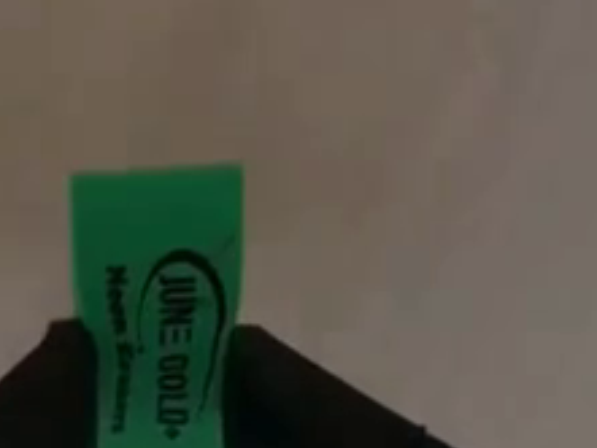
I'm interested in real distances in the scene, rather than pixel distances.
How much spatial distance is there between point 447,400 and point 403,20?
68mm

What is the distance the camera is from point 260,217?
143 millimetres

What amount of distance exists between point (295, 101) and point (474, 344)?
0.055m

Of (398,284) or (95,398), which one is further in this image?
(398,284)

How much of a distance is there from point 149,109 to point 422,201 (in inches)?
1.86

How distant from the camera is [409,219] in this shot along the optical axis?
15.0 centimetres

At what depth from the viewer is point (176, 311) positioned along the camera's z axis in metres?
0.104

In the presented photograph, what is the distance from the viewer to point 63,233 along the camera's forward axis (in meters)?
0.135

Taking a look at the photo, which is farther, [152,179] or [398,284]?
[398,284]

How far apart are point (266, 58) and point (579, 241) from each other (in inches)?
2.47

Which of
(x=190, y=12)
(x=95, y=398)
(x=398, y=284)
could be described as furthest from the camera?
(x=398, y=284)

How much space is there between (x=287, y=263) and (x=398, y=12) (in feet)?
0.140

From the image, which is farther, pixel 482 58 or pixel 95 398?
pixel 482 58

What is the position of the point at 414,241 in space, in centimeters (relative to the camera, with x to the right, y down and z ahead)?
(1.8, 0.3, 15.2)

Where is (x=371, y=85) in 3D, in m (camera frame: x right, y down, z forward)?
(0.010, -0.021, 0.140)

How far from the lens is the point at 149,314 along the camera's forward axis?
10.3 centimetres

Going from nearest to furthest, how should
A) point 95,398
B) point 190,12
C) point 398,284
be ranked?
point 95,398
point 190,12
point 398,284

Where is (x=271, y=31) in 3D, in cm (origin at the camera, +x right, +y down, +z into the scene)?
(-0.4, -2.9, 13.3)

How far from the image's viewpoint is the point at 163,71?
13.1 centimetres

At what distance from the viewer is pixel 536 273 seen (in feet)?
0.523

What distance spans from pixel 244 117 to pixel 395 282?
0.039 m

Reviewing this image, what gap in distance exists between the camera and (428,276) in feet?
0.507

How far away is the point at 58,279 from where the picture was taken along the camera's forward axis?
137 millimetres
